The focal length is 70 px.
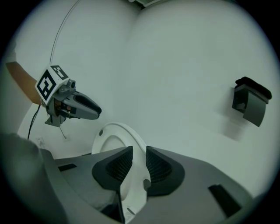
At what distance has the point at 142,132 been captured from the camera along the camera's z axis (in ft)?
1.74

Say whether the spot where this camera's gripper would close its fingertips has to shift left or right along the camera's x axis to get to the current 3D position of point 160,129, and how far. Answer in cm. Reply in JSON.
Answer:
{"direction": "right", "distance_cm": 14.8}

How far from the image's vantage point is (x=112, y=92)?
2.602 ft

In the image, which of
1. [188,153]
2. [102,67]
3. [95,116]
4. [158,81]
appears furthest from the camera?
[102,67]

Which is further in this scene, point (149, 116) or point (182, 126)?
point (149, 116)

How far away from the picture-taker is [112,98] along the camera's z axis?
0.81m

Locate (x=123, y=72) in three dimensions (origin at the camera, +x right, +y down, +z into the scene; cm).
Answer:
(-18.4, -47.0, 67.4)

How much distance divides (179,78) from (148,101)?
0.851 feet

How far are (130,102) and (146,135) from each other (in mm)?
328

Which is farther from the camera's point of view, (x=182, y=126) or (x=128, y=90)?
(x=128, y=90)

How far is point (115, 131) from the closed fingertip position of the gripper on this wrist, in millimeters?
139

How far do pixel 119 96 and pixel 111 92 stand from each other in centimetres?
15.0

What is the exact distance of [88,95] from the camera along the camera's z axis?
59.0 centimetres

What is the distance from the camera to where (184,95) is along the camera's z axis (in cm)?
32.0

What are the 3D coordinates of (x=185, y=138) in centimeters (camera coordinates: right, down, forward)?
(26.4, 14.3, 32.1)

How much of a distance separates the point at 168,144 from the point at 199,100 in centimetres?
31.5

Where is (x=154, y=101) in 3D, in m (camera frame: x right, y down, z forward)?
(0.106, -0.075, 0.444)

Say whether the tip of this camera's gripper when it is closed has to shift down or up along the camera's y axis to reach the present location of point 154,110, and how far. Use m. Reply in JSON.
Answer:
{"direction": "up", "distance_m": 0.074}

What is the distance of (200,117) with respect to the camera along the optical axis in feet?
0.89

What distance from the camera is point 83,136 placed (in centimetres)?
62.5

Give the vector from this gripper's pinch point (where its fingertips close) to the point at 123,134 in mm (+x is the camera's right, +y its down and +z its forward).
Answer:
(-42, 14, 88)

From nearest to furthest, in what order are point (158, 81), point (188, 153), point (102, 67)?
point (188, 153) → point (158, 81) → point (102, 67)

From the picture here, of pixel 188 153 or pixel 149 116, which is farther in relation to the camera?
pixel 149 116

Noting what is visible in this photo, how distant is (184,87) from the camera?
31.6 centimetres

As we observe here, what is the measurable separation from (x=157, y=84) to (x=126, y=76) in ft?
1.29

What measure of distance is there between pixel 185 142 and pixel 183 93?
0.28 meters

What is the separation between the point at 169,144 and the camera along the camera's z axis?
0.38m
